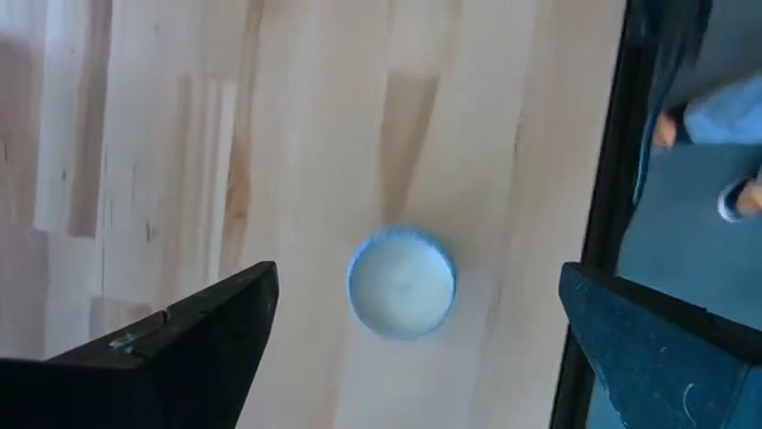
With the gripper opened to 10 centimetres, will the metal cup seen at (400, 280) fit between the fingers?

Yes

